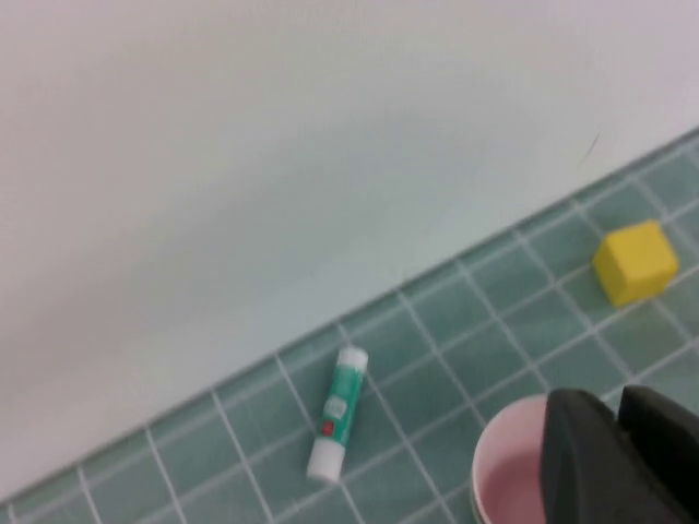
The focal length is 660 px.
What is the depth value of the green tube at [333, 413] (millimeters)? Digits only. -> 439
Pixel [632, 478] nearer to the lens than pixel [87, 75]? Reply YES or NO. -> YES
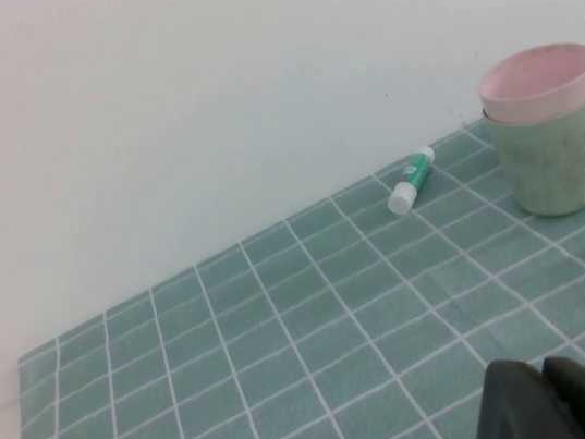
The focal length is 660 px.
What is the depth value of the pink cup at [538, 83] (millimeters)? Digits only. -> 494
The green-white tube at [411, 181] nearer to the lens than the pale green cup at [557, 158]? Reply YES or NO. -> NO
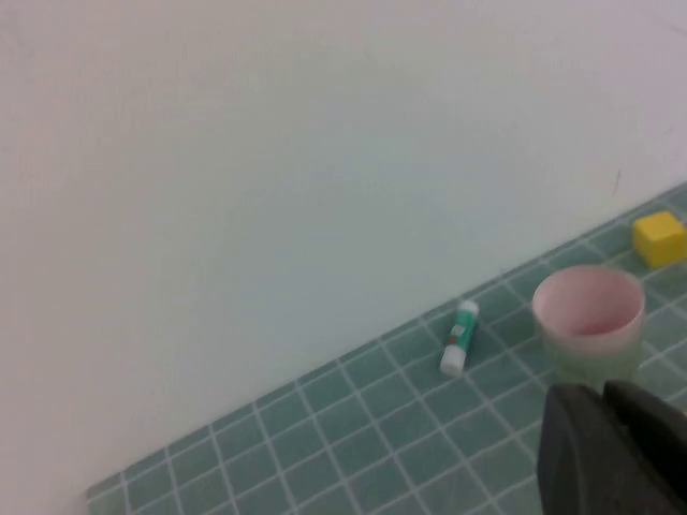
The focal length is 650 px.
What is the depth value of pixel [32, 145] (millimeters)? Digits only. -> 453
